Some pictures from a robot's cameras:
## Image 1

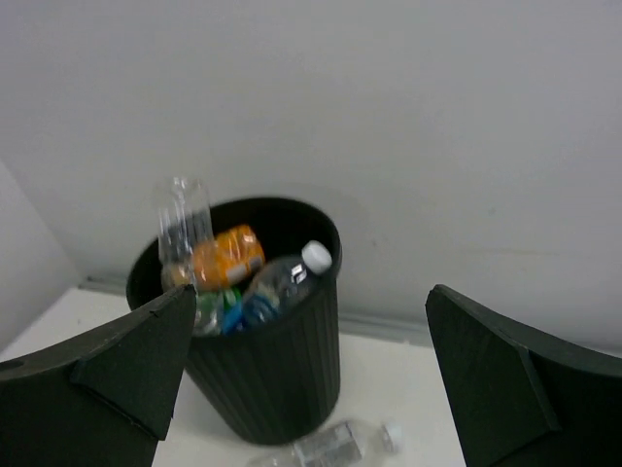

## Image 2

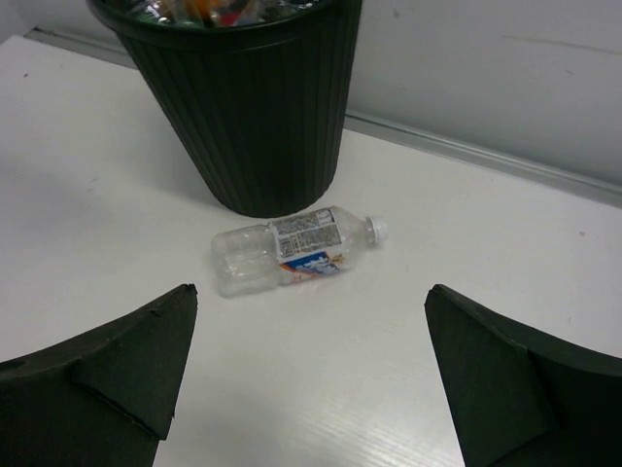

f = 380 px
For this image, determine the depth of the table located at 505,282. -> 446 millimetres.
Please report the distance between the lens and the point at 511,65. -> 472 millimetres.
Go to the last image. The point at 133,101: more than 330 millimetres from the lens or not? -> Yes.
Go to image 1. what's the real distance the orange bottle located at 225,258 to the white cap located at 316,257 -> 143 millimetres.
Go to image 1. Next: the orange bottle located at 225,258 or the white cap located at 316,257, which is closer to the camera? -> The white cap.
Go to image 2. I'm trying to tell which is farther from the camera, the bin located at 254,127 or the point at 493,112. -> The point at 493,112.
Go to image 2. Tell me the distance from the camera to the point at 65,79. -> 634 millimetres.
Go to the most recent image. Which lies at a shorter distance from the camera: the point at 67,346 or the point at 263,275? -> The point at 67,346.
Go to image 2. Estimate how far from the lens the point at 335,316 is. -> 430 millimetres.
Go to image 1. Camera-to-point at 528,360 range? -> 80 millimetres.
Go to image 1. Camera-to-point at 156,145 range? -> 636 millimetres.
